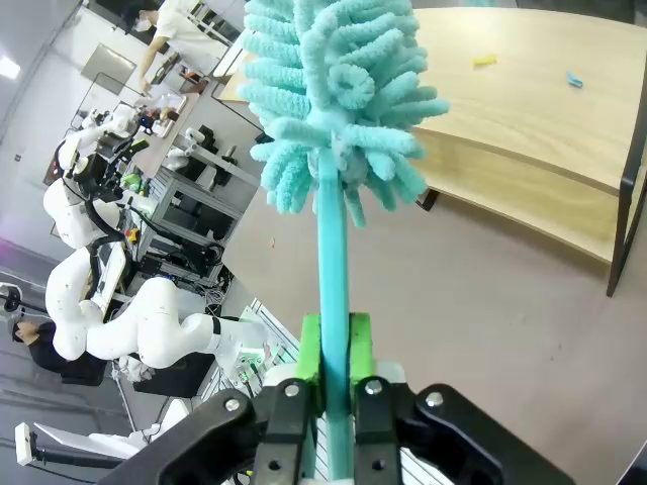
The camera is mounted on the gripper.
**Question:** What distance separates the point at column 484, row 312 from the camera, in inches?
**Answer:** Roughly 22.8 in from the viewpoint.

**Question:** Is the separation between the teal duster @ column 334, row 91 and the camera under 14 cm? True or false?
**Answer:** true

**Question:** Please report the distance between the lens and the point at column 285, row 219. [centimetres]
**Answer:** Maybe 101.1 cm.

